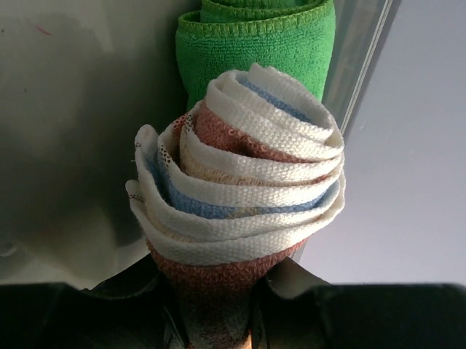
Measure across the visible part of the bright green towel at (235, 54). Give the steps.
True span ≈ 7.5 cm
Opposite edges: (177, 54), (330, 54)
Span in the image = 330 − 177 = 153 px
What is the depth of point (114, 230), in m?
0.14
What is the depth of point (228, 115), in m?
0.08
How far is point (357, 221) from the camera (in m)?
0.29
